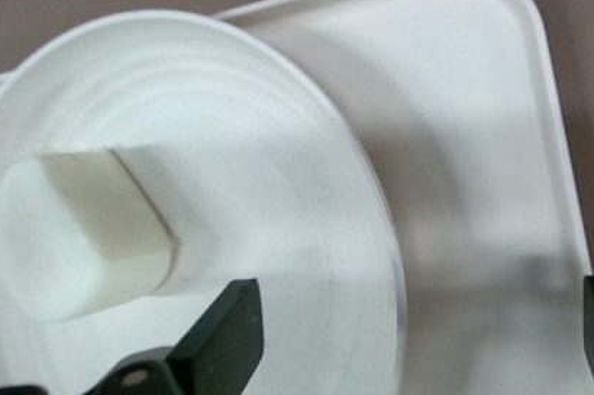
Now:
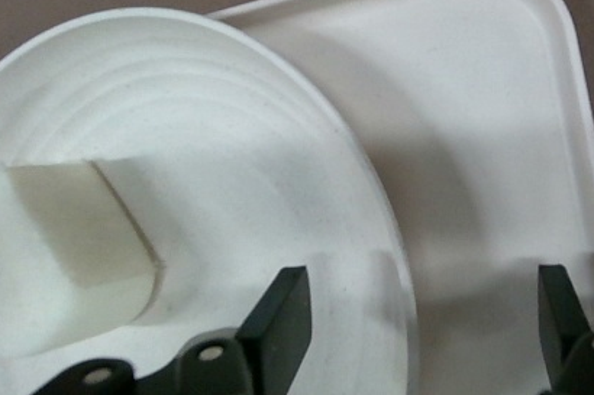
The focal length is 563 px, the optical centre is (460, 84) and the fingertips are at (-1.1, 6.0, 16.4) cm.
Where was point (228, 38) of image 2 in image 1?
[232, 37]
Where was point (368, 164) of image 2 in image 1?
[361, 149]
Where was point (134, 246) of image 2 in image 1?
[152, 225]
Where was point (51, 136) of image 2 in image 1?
[74, 126]
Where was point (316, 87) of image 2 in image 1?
[313, 81]
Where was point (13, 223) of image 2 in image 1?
[46, 204]
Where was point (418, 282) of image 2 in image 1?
[407, 253]
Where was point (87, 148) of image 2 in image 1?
[107, 137]
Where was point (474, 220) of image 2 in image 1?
[457, 198]
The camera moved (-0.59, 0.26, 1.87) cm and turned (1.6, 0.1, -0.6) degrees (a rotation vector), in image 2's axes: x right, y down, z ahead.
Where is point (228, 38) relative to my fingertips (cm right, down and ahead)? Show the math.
Match in image 1: (232, 37)
Lens distortion: small, but the parallax is too slight for a reliable depth
Depth by eye ≈ 17.7 cm
Right of the camera = (x - centre x) × depth / focal length = (228 - 460) × 17.7 / 563 = -7.3 cm
Down from the camera = (y - centre y) × depth / focal length = (38 - 84) × 17.7 / 563 = -1.4 cm
From the fingertips = (right, down, depth) - fingertips = (-7.3, -1.4, 17.7) - (-1.1, 6.0, 16.4) = (-6.2, -7.4, 1.3) cm
Between the fingers? no
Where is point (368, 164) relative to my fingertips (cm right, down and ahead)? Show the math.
Match in image 1: (361, 149)
Lens distortion: small
With the camera's turn undone = (361, 149) rotated by (-1.6, -0.1, 0.6) degrees = (359, 164)
Parallax in x = 359 - 368 = -9 px, too small to triangulate
Depth by eye ≈ 16.7 cm
Right of the camera = (x - centre x) × depth / focal length = (368 - 460) × 16.7 / 563 = -2.7 cm
Down from the camera = (y - centre y) × depth / focal length = (164 - 84) × 16.7 / 563 = 2.4 cm
From the fingertips = (right, down, depth) - fingertips = (-2.7, 2.4, 16.7) - (-1.1, 6.0, 16.4) = (-1.6, -3.6, 0.3) cm
Between the fingers? no
